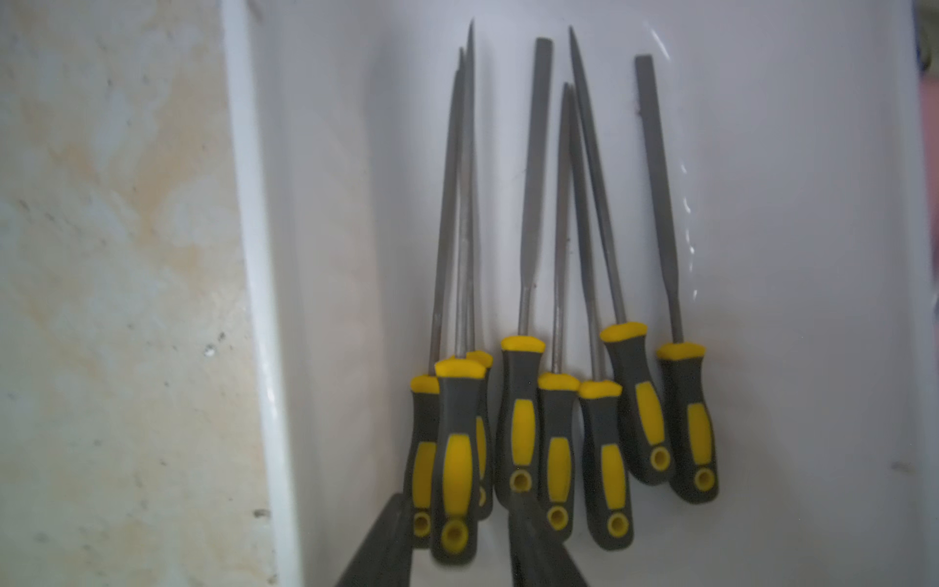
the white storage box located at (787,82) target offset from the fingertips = 11.3 centimeters to the right, 10.2 centimeters up, 7.5 centimeters forward
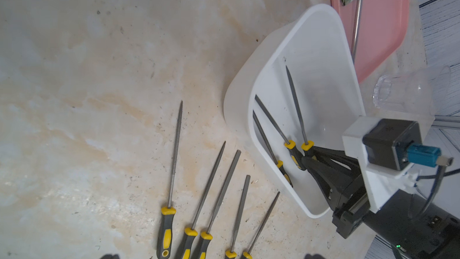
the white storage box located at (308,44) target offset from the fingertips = 13.2 centimeters to the right, 8.5 centimeters up, 21.4 centimeters forward
